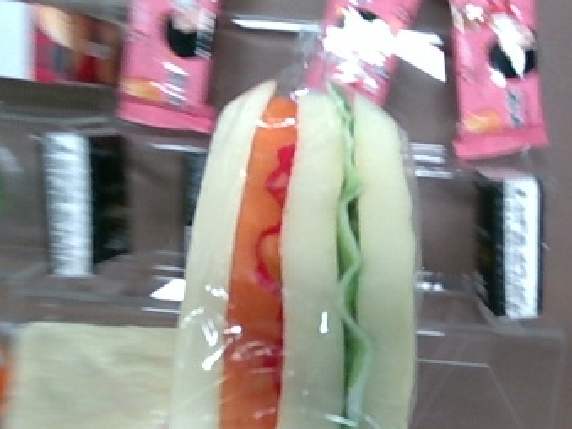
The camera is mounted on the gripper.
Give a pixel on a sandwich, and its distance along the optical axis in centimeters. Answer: (x=301, y=360), 12.8 cm
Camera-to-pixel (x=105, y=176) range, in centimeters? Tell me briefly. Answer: Seen from the camera, pixel (x=105, y=176) lies at a depth of 35.5 cm.
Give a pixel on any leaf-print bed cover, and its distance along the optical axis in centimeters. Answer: The camera can't see the leaf-print bed cover from here.
